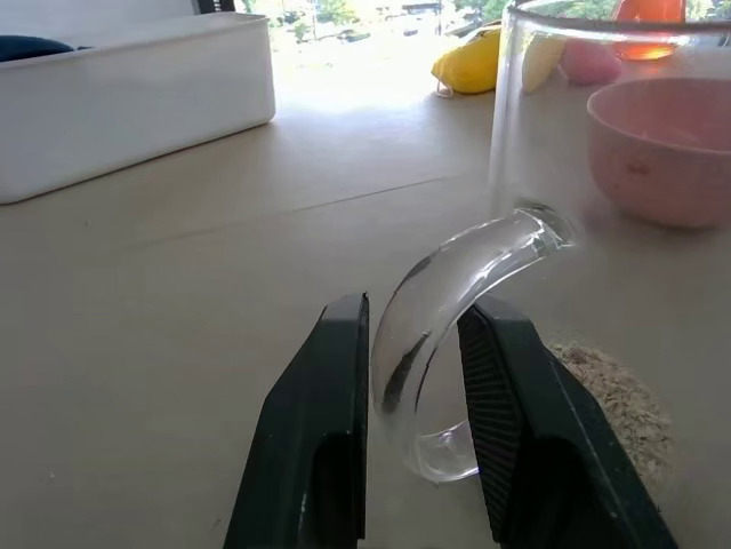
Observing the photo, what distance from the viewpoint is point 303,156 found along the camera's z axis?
396mm

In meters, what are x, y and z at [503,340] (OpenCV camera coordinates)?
(0.022, 0.011, 0.075)

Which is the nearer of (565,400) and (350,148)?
(565,400)

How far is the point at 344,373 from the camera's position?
6.8 cm

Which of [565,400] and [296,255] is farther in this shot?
[296,255]

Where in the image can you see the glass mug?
(593, 173)

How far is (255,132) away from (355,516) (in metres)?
0.446

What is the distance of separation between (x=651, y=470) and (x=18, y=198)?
17.10 inches

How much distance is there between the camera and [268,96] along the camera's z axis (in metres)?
0.453

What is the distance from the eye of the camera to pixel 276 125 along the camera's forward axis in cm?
47.0

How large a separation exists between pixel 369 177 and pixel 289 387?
29.5 centimetres

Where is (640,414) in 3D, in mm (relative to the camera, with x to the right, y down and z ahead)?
(89, 46, 147)

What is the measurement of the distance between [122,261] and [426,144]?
258 mm

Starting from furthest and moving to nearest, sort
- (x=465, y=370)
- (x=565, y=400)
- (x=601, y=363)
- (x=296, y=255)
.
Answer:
(x=296, y=255) → (x=601, y=363) → (x=465, y=370) → (x=565, y=400)

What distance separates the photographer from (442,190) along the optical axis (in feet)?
1.044

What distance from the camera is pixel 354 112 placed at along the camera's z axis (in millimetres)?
485

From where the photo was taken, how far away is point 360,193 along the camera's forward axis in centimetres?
32.5

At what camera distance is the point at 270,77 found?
0.445m
